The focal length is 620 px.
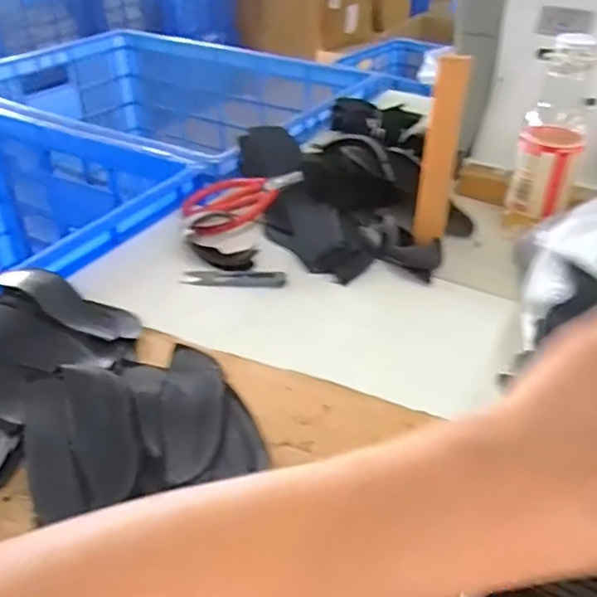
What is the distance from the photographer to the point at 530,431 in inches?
7.50

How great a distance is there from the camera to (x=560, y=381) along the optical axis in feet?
0.632

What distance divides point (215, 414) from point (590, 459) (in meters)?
0.311

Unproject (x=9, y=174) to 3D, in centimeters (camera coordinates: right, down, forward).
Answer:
(-49.6, -21.3, 106.3)

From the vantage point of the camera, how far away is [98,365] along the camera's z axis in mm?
486

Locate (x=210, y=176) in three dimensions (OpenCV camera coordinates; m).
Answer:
(-0.115, -0.159, 0.806)

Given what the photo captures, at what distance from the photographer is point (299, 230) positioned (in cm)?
65.4

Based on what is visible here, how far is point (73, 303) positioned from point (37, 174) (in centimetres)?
64.8

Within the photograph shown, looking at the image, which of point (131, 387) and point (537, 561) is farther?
point (131, 387)

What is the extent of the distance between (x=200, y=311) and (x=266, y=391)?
0.141 meters

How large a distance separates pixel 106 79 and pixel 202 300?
3.295 ft

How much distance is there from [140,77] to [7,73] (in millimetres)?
327

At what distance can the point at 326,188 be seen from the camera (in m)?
0.690

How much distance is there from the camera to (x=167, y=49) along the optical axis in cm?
144.8

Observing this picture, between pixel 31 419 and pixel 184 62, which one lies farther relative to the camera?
pixel 184 62

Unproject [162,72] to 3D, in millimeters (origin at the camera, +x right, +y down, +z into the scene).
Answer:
(-322, -536, 1472)

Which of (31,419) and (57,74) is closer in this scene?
(31,419)

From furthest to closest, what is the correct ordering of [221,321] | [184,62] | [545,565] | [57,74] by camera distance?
[184,62], [57,74], [221,321], [545,565]

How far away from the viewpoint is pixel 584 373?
19.1cm

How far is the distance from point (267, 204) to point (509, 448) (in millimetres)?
541

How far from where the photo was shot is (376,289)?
0.602 m

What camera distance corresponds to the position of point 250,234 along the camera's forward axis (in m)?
0.685

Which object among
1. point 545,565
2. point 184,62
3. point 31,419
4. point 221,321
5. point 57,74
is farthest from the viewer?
point 184,62
